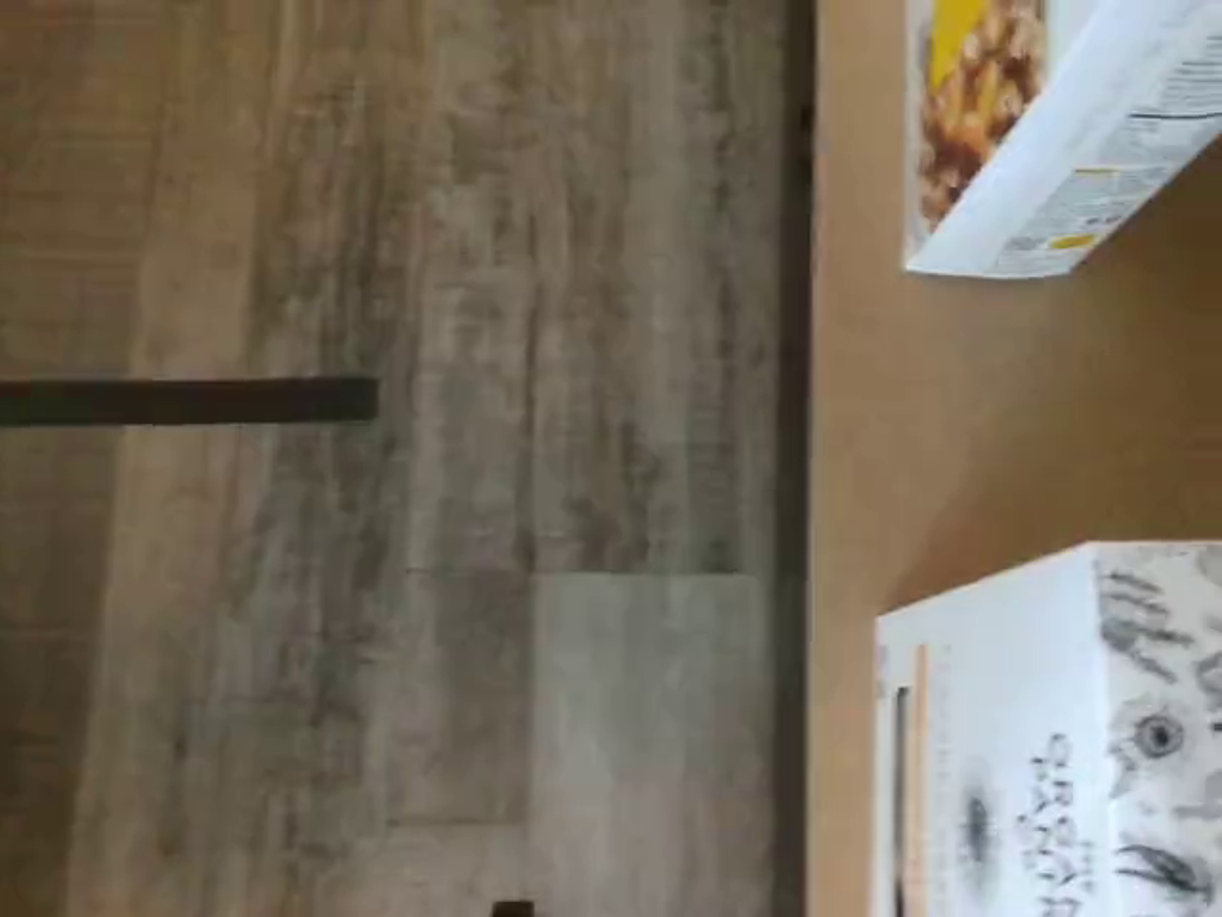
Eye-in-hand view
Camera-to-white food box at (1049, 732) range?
Estimated at 23.2 centimetres.
